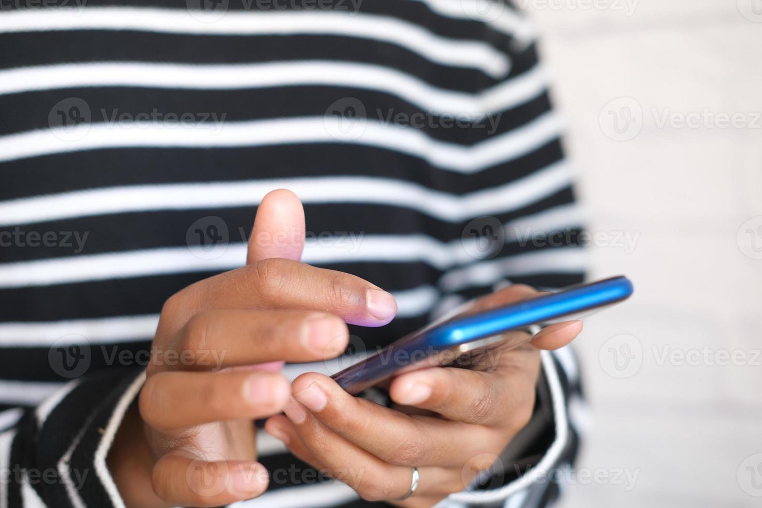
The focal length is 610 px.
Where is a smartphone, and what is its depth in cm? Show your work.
Position in the image: (480, 333)
Opposite edges: (334, 378), (631, 282)
Apparent size = √((631 - 334)² + (378 - 282)²) = 312 px
Actual size ≈ 11.5 cm
Distance from the camera = focal length × actual size / apparent size = 610 × 11.5 / 312 = 22.5 cm
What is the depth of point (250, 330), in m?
0.23
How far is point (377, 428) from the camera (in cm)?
26.5
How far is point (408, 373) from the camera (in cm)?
25.1
